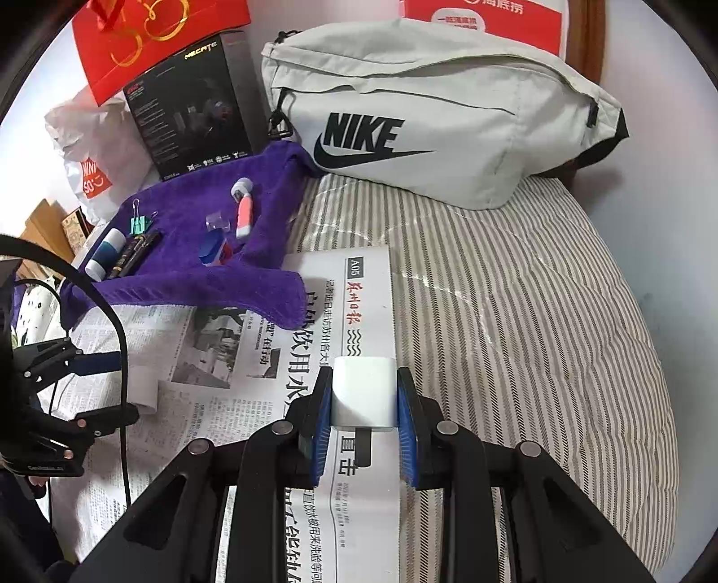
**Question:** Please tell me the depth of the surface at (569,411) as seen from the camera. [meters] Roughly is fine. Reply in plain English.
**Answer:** The z-distance from the camera to the surface at (569,411) is 0.14 meters.

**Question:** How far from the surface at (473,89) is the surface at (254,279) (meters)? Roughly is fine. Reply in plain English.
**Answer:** The direct distance between the surface at (254,279) and the surface at (473,89) works out to 0.24 meters.

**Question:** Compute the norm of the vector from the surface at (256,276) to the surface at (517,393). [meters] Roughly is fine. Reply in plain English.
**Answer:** Going straight from the surface at (256,276) to the surface at (517,393) covers 0.19 meters.

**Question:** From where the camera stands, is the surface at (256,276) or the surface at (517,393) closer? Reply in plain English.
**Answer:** Weighing the surface at (256,276) against the surface at (517,393) for camera distance, the nearer is the surface at (517,393).

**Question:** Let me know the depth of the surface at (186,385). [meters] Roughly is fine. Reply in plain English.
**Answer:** In this image, the depth of the surface at (186,385) is roughly 0.17 meters.

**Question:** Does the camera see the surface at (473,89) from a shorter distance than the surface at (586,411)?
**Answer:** no

